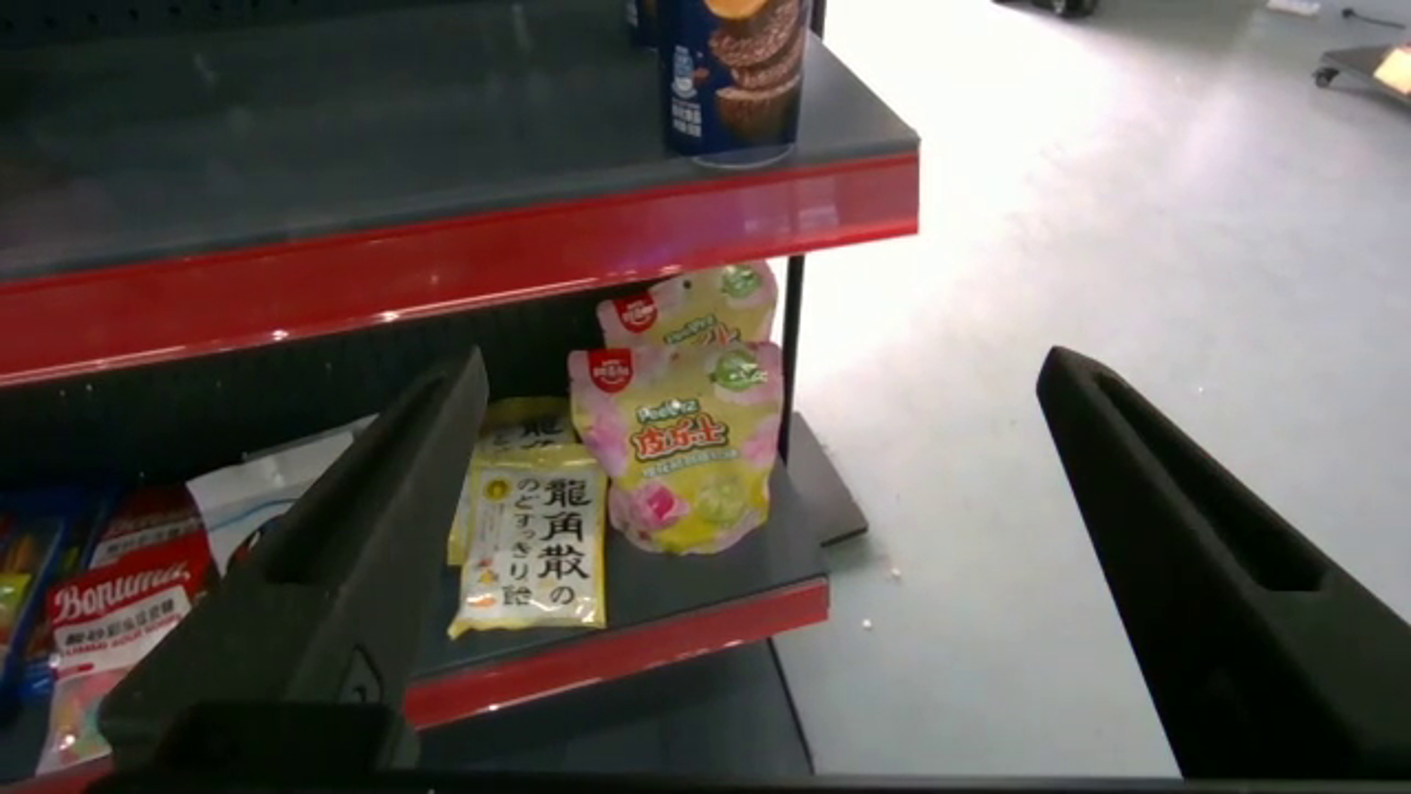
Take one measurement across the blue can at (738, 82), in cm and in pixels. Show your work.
True size ≈ 6.1 cm
Endpoints: (664, 82), (801, 82)
Size in the image = 801 − 664 = 137 px
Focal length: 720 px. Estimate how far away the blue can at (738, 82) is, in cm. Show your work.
Depth = focal length × true size ÷ size in the image = 720 × 6.1 ÷ 137 = 32.1 cm
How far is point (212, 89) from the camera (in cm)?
40.8
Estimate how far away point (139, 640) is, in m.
0.594
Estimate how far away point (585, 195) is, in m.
0.322
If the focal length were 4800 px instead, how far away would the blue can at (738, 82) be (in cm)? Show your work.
Depth = focal length × true size ÷ size in the image = 4800 × 6.1 ÷ 137 = 213.7 cm
